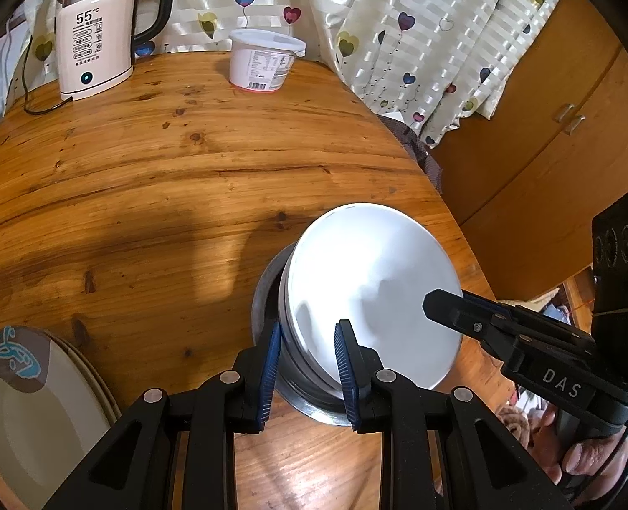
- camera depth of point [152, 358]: 0.13 meters
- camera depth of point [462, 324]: 0.12 meters
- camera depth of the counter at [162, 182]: 0.20 meters
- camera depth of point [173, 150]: 0.22 meters
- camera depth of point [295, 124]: 0.31 meters
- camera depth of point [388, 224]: 0.16 meters
